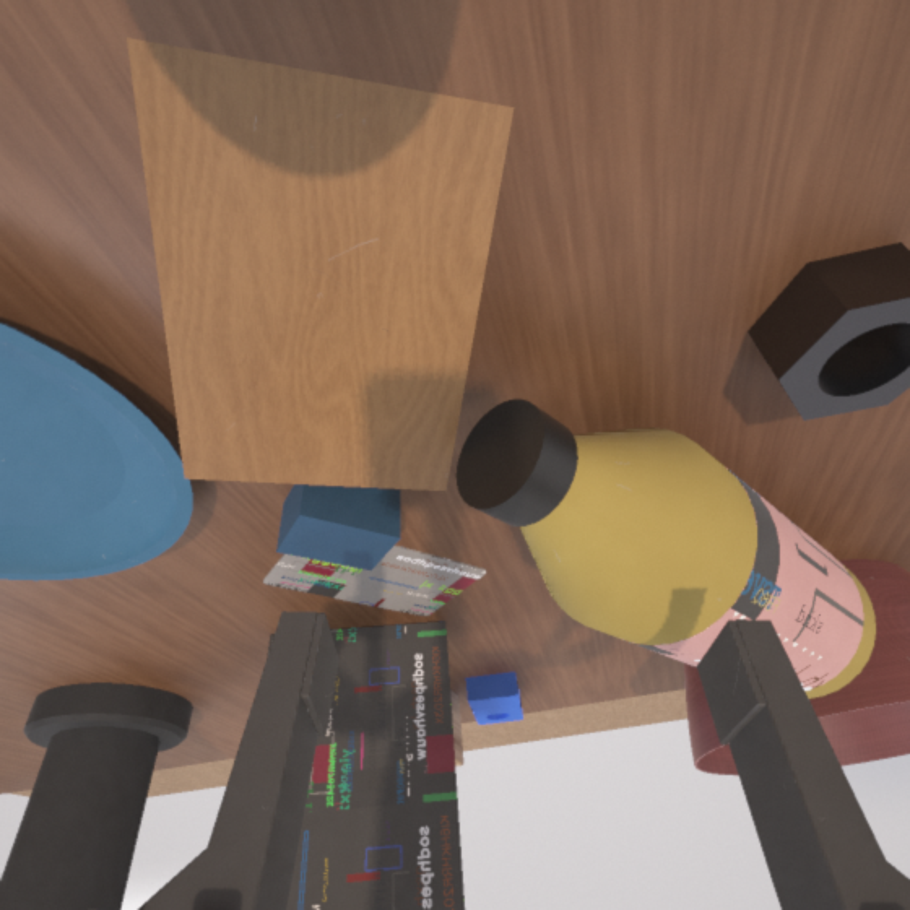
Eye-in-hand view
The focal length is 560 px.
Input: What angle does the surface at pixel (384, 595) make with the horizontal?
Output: about 0 degrees
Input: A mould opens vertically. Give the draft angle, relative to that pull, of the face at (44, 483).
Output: about 90 degrees
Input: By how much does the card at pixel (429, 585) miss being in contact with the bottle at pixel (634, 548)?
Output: about 6 cm
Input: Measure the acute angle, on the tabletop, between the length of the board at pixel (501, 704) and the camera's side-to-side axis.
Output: about 82 degrees
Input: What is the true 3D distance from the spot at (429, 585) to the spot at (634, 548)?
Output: about 14 cm
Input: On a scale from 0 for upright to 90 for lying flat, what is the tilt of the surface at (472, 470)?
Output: about 0 degrees
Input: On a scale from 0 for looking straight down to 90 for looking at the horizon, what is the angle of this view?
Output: about 50 degrees
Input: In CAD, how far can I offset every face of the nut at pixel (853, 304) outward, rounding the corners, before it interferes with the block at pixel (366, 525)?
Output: about 12 cm
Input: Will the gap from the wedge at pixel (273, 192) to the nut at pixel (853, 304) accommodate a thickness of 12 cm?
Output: no
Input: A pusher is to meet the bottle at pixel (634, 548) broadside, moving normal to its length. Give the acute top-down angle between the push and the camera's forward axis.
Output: about 43 degrees
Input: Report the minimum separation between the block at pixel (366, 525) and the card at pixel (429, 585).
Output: about 1 cm
